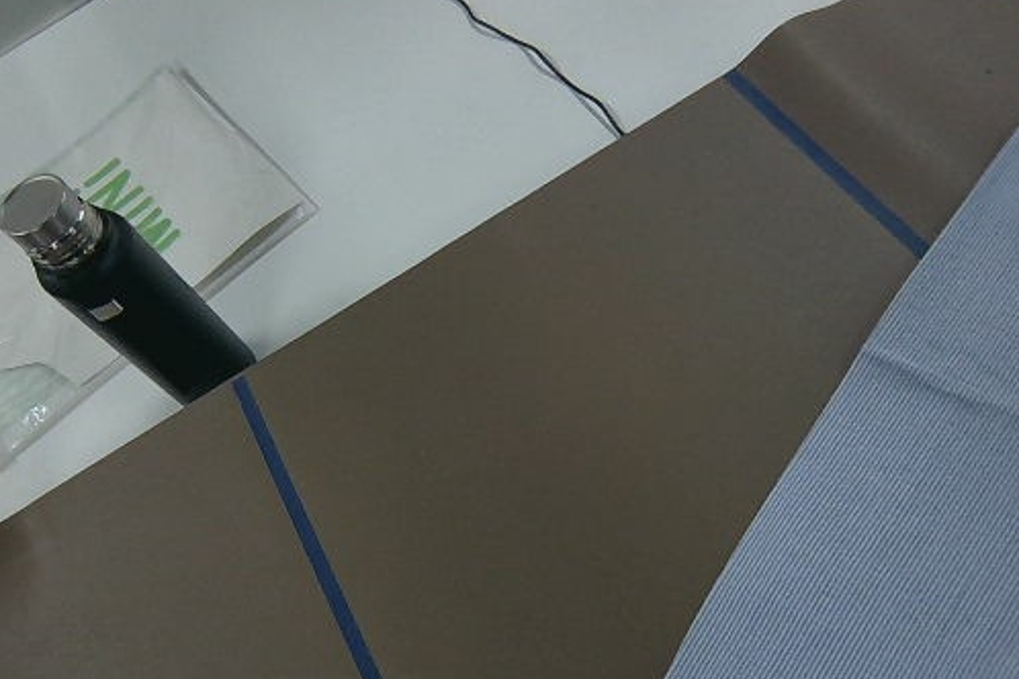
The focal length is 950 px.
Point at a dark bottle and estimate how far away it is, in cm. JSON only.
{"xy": [99, 268], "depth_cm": 63.6}
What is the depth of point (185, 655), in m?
0.567
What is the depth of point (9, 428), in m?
0.837
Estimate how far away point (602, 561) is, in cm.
52.7
